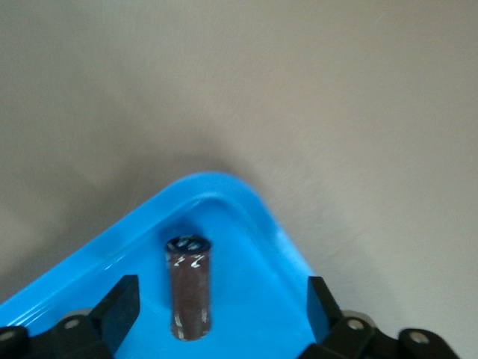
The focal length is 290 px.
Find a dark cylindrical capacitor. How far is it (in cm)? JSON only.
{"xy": [188, 252], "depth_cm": 16.0}
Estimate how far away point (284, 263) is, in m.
0.174
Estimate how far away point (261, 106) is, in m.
0.178
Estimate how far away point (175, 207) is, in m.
0.154
